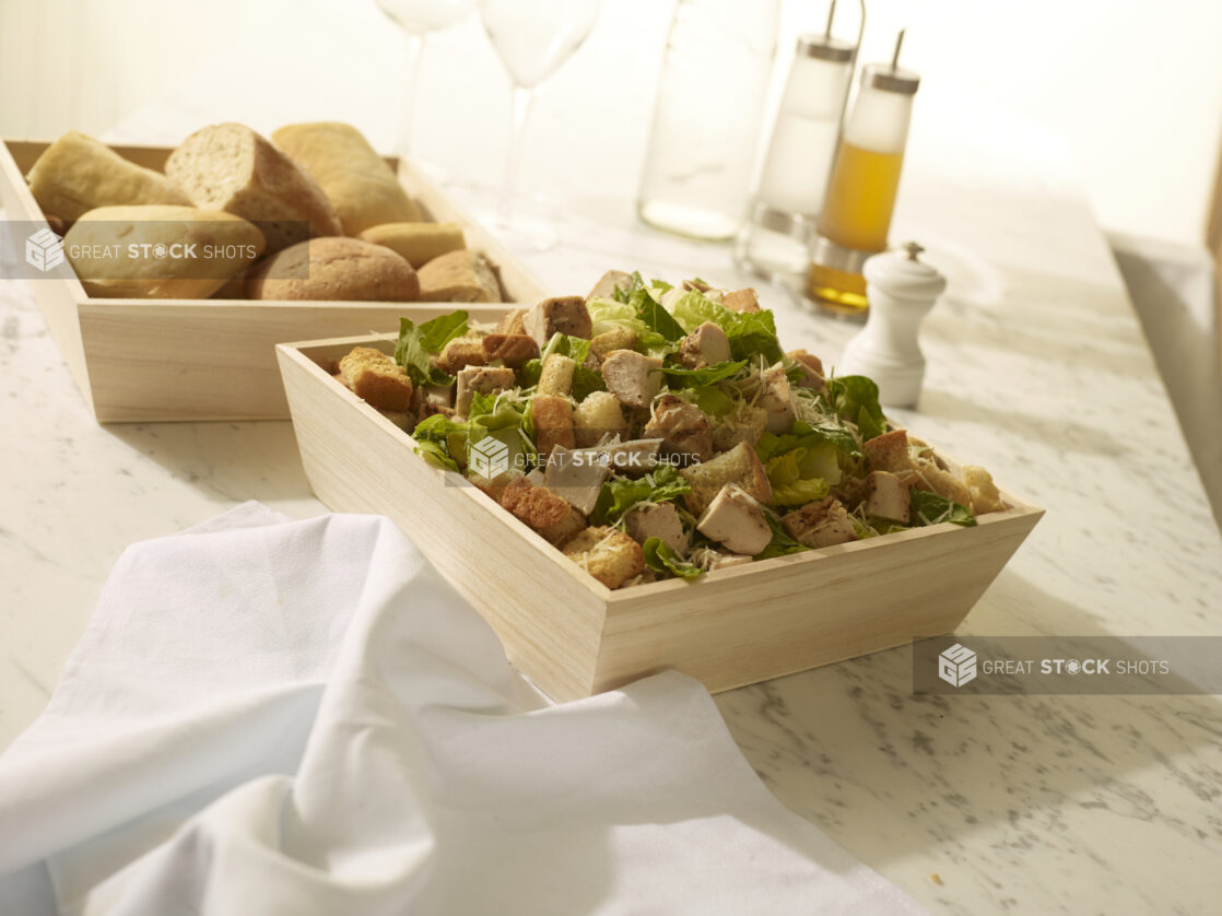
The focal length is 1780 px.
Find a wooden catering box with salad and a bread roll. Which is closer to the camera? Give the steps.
Wooden catering box with salad: at (650, 485), depth ≈ 75.2 cm
Bread roll: at (159, 250), depth ≈ 89.4 cm
Compare the depths: 75.2 < 89.4
Answer: wooden catering box with salad
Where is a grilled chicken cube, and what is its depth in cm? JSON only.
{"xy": [725, 474], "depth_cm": 75.9}
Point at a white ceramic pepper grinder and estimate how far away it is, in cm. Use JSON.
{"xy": [894, 325], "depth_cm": 106.0}
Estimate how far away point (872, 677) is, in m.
0.806
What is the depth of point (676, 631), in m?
0.721
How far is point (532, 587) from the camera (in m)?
0.723
